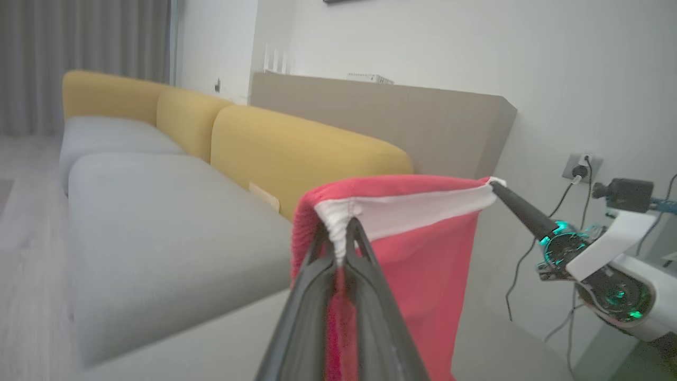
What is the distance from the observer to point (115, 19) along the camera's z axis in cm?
250.4

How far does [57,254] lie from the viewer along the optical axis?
98.9 cm

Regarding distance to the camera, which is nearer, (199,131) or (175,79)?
(199,131)

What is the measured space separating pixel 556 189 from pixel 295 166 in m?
0.933

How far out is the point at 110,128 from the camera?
165.0cm

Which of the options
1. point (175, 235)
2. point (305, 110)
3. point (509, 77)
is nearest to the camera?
point (175, 235)

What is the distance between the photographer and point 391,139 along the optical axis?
3.375 feet

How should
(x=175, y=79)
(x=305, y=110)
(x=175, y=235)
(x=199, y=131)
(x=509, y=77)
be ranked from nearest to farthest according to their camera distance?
(x=175, y=235) < (x=509, y=77) < (x=305, y=110) < (x=199, y=131) < (x=175, y=79)

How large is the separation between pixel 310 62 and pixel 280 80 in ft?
1.117

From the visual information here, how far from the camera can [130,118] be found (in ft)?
7.074

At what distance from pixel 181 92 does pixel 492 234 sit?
2182 millimetres

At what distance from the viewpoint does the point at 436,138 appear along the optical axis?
2.964 feet

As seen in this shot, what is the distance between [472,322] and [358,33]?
1.507 meters

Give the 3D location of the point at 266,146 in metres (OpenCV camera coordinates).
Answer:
(-0.304, -0.235, 1.092)

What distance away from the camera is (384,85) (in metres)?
1.036

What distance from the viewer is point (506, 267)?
3.179 feet

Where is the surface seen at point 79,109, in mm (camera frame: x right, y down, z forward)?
(-2054, -732, 1938)

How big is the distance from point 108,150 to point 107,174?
1.671ft

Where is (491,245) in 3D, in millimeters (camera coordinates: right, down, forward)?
(598, 173, 1002)

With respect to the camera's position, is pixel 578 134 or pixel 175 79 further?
pixel 175 79

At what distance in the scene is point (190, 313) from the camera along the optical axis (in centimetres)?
52.5

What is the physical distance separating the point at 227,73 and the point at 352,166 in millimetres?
1700

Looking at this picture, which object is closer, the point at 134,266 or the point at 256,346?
the point at 256,346
